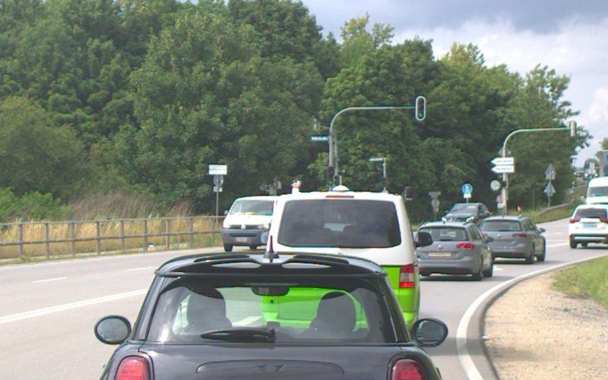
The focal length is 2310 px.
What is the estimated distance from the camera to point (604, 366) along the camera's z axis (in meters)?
27.1

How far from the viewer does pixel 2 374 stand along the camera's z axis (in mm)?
23043

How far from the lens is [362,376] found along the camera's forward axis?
10146 mm

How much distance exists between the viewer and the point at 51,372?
2323 centimetres

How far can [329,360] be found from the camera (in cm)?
1022
